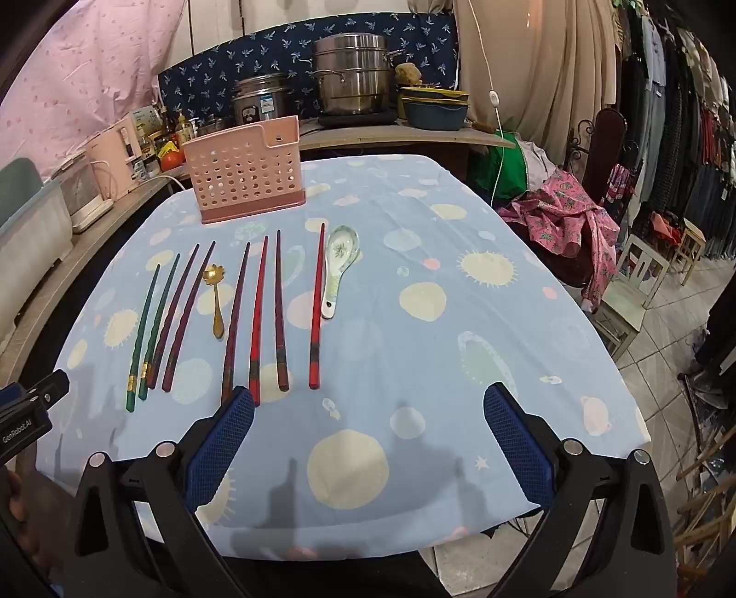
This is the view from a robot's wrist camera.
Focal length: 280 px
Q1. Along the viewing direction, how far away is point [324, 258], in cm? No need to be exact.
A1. 32 cm

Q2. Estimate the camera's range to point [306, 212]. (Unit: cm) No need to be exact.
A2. 40 cm

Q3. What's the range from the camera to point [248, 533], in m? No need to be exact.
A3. 0.13 m

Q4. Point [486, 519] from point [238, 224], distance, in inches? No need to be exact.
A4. 18 in

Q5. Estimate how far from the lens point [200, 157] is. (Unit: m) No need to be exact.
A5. 0.33 m

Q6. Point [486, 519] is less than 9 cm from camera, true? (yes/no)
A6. No

